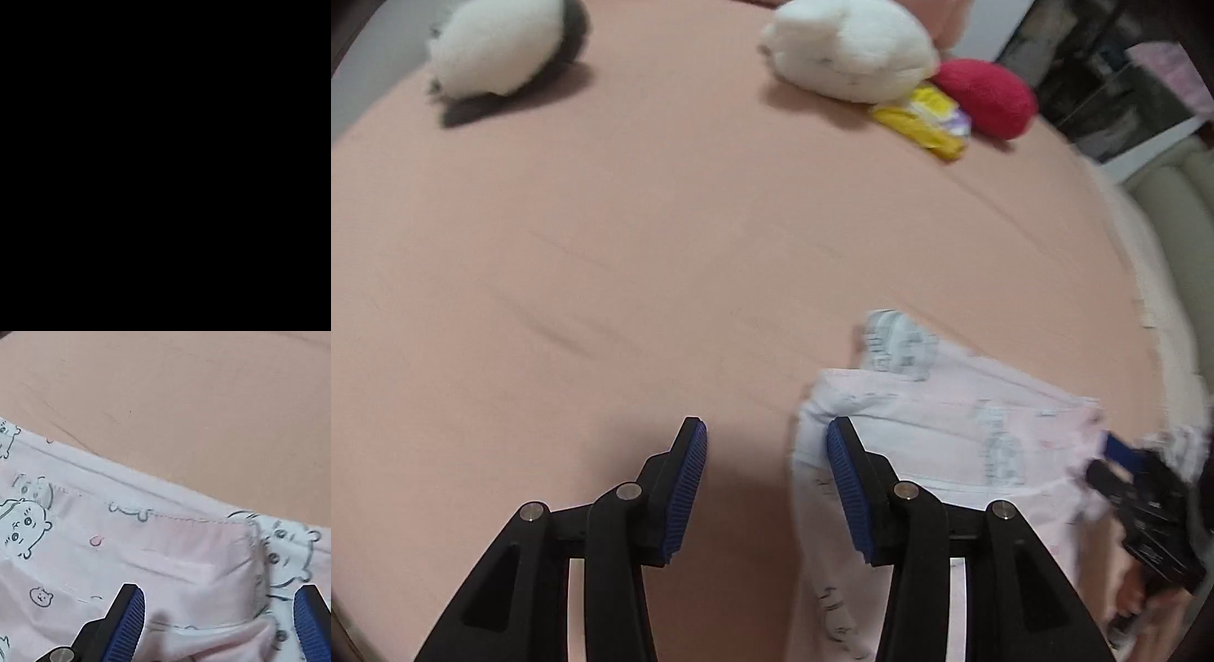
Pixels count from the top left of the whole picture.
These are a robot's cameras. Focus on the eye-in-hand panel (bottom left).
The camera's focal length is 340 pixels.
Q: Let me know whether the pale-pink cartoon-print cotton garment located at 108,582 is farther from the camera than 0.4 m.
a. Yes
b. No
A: b
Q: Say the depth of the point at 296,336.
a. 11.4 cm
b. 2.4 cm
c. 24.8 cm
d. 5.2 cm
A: c
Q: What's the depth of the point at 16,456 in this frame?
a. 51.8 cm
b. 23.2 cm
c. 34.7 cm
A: b
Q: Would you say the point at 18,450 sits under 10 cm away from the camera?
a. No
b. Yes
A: a
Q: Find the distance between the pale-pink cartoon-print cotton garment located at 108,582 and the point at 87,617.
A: 2.0 cm
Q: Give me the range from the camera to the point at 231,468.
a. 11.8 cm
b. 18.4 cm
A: b
